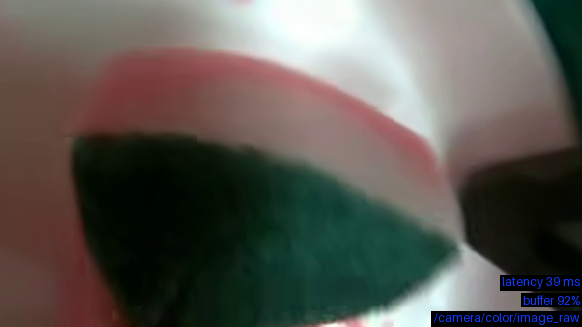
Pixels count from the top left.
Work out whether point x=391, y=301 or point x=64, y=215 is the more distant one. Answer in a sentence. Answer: Of point x=391, y=301 and point x=64, y=215, the one farther from the camera is point x=391, y=301.
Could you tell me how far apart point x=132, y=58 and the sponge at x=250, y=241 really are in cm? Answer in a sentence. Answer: A straight line from point x=132, y=58 to the sponge at x=250, y=241 would be 3.7 centimeters long.
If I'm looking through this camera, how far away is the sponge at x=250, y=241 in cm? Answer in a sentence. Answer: The sponge at x=250, y=241 appears at a camera distance of 9.9 centimeters.
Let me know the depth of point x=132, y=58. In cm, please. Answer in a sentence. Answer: Seen from the camera, point x=132, y=58 lies at a depth of 9.0 centimeters.
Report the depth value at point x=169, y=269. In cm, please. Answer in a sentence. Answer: The depth of point x=169, y=269 is 9.7 centimeters.
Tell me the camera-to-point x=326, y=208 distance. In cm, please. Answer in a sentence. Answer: Point x=326, y=208 has a depth from the camera of 10.5 centimeters.
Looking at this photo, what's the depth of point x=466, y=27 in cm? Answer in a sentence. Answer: The camera is separated from point x=466, y=27 by 10.7 centimeters.
